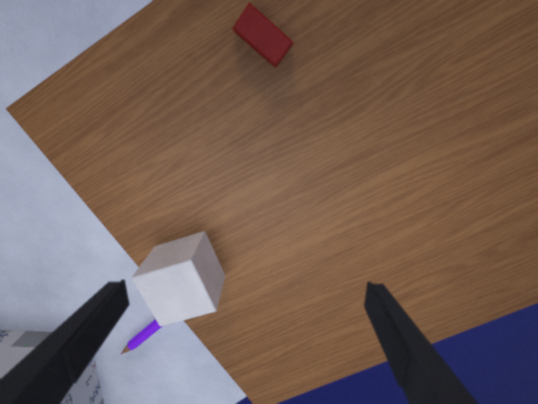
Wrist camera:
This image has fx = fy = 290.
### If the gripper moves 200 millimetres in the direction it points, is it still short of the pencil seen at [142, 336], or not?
no

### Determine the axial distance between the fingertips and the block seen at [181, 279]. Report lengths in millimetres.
80 millimetres

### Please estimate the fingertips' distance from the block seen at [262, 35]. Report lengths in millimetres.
154 millimetres

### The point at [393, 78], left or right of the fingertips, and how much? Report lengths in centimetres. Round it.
9 centimetres right

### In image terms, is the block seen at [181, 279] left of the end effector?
yes

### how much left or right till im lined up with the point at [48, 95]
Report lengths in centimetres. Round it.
15 centimetres left

